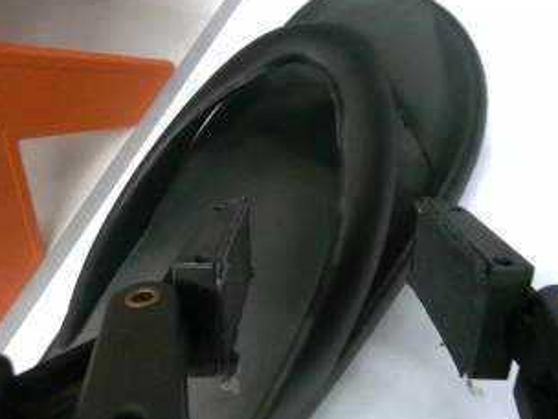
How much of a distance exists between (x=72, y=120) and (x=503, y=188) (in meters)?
0.188

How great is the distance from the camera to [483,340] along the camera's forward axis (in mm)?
73

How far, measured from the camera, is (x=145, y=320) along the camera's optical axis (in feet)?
0.210

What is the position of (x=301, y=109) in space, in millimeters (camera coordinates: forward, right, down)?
(180, 10, -45)

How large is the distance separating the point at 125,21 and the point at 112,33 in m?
0.010

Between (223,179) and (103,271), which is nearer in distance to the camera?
(103,271)

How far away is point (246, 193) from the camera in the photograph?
0.170m

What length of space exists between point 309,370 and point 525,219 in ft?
0.429

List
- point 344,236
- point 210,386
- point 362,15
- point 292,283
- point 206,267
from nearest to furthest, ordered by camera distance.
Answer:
point 206,267, point 344,236, point 210,386, point 292,283, point 362,15

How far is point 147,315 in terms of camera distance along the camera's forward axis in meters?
0.065

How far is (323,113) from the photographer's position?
0.586ft

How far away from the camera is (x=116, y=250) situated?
0.144 meters

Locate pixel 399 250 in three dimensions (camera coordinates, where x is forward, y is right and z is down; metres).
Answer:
(0.146, 0.045, 0.015)

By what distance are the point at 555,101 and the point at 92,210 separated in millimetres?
231

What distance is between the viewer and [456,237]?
8.2cm

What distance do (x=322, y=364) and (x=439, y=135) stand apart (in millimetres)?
109

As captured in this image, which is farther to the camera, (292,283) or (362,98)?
(292,283)

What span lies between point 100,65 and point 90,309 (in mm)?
94

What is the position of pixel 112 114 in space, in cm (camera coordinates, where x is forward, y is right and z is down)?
(17.7, -7.3, -4.2)

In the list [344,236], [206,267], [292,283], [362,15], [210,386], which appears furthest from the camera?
[362,15]

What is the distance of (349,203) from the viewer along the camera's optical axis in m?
0.106

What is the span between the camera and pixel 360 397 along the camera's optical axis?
6.38 inches

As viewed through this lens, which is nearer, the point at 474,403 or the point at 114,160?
the point at 474,403
